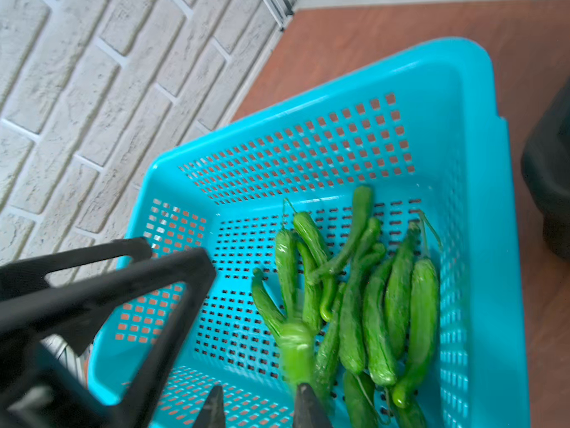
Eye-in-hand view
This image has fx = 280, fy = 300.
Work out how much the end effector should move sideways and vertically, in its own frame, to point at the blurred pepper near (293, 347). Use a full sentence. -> To line the gripper up with the blurred pepper near (293, 347) in its own frame, it should move 0.021 m right and 0.088 m down.
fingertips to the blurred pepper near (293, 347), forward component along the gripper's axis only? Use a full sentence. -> Counting only the direction the gripper points, the blurred pepper near (293, 347) is ahead of the jaw tips by 0.110 m.
